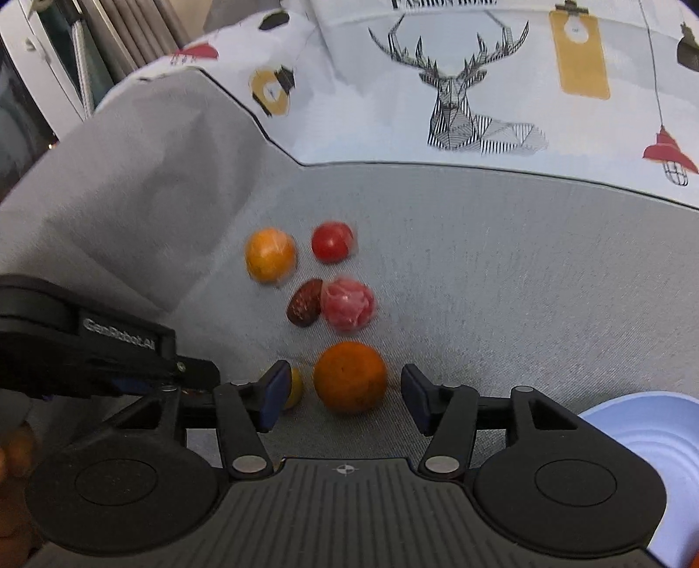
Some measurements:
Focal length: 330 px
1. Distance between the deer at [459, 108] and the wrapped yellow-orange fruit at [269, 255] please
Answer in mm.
It comes to 257 mm.
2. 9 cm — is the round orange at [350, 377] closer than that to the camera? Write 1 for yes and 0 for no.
0
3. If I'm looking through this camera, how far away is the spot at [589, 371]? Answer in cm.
Maybe 13.9 cm.
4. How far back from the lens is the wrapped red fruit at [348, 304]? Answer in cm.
About 18.5 cm.
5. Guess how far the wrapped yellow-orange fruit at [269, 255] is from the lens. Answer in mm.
Somewhere near 223 mm.
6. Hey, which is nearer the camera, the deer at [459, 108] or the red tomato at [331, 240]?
It's the red tomato.
